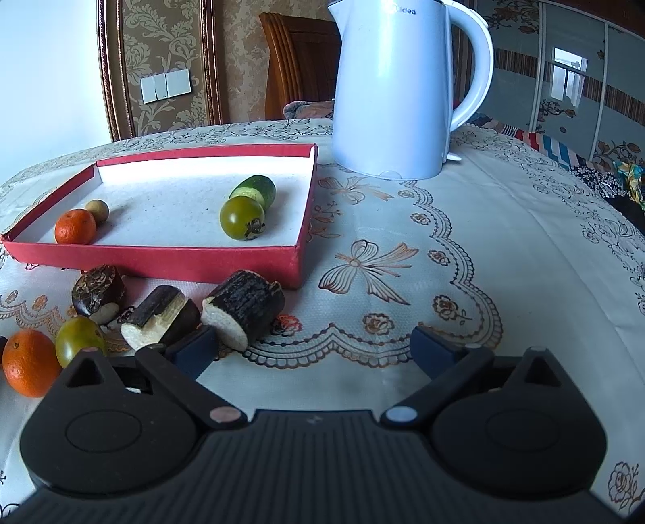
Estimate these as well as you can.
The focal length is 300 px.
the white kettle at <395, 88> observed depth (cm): 28.5
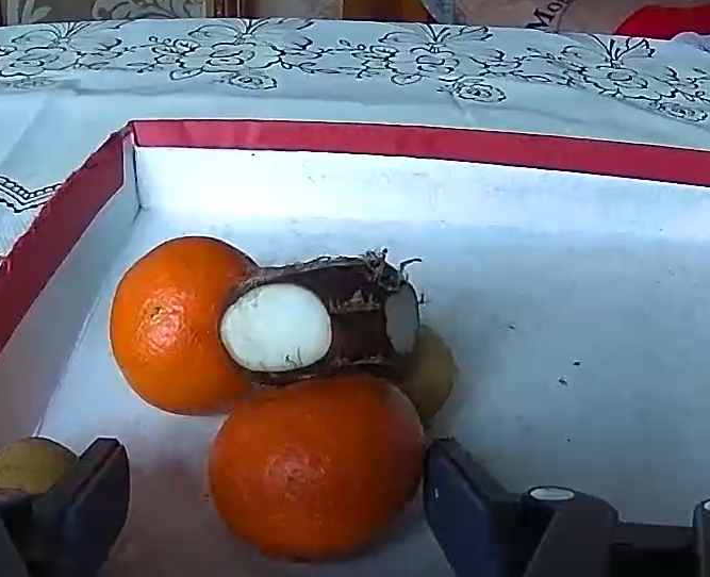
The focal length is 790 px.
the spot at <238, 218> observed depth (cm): 28.2
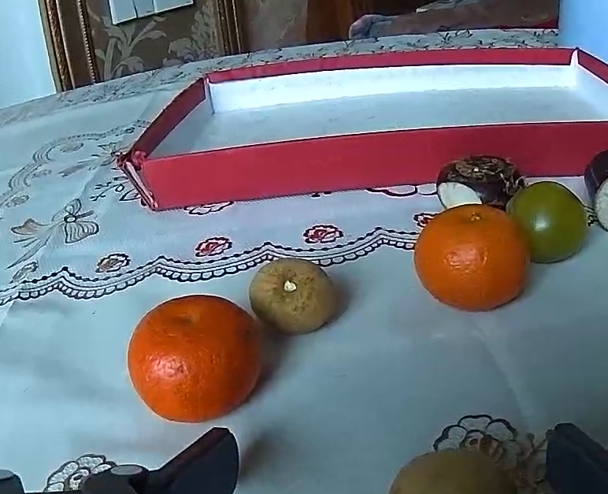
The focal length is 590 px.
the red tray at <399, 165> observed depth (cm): 30.7
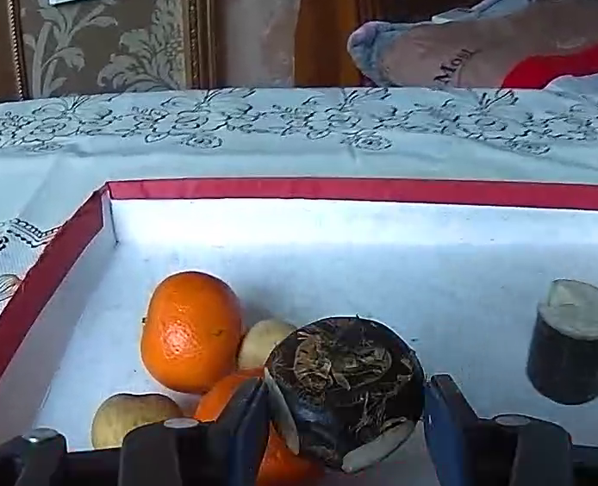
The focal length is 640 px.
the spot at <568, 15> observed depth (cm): 140.2
